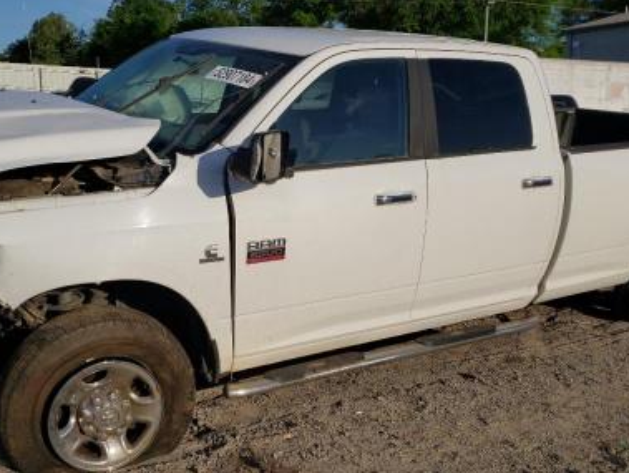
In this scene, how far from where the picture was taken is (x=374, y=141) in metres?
4.18

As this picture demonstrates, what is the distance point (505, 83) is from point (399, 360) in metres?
1.79

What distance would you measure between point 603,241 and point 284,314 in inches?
102

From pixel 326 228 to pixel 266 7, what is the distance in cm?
4597

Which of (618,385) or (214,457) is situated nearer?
(214,457)

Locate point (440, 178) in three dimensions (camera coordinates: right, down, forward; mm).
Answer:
(685, -316, 4353)

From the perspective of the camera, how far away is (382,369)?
5.13 meters

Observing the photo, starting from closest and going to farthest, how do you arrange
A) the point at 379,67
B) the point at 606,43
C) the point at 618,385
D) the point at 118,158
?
1. the point at 118,158
2. the point at 379,67
3. the point at 618,385
4. the point at 606,43

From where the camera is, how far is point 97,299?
11.8 ft

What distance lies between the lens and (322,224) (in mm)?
3885

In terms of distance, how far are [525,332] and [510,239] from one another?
129 centimetres

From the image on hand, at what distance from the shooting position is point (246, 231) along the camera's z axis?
3654 millimetres

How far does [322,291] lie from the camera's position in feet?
13.2

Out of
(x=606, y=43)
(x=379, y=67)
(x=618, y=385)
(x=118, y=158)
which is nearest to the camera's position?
(x=118, y=158)

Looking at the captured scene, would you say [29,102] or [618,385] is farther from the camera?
[618,385]

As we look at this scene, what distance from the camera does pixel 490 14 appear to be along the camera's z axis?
157 feet

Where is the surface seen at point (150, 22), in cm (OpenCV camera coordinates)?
(-1118, -1454, 5325)

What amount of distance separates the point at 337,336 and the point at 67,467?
155 cm

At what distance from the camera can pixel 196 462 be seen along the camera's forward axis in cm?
375

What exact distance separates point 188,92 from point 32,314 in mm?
1498

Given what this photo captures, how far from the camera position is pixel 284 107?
152 inches

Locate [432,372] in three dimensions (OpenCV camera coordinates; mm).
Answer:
(762, 885, 5129)

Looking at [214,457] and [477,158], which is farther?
[477,158]
